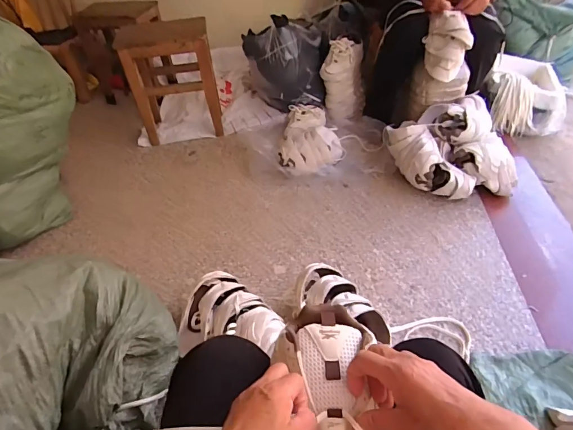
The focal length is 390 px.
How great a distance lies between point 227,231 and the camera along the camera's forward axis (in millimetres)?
1211

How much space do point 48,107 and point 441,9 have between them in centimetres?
122.5

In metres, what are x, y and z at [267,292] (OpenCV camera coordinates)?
(-0.052, 0.207, 1.038)

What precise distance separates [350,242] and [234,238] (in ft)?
1.158

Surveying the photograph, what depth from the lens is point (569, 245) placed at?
1.179 meters

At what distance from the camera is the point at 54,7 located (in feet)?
6.437

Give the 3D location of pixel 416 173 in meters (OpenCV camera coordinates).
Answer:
(0.410, -0.130, 1.218)

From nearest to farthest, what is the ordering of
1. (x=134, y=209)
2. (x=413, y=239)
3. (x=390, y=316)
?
(x=390, y=316) → (x=413, y=239) → (x=134, y=209)

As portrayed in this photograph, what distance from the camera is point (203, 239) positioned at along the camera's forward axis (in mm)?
1197

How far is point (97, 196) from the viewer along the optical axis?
1.380 meters

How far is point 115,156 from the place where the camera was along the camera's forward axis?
160.4 cm

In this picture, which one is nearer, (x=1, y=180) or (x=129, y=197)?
(x=1, y=180)

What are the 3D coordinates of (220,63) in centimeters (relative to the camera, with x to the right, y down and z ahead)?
(-32.3, -74.1, 189.2)

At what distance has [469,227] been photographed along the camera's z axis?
1.185 m

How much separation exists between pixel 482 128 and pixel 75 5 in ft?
6.693

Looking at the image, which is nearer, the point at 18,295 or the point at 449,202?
the point at 18,295

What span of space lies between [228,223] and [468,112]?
2.779ft

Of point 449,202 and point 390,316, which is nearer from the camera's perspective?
point 390,316

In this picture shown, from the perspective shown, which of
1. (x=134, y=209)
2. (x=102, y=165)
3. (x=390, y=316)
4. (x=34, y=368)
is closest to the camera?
(x=34, y=368)

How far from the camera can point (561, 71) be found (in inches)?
75.37

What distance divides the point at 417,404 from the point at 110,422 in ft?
2.039

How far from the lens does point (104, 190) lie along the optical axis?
141.7cm

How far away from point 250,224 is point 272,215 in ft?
0.262
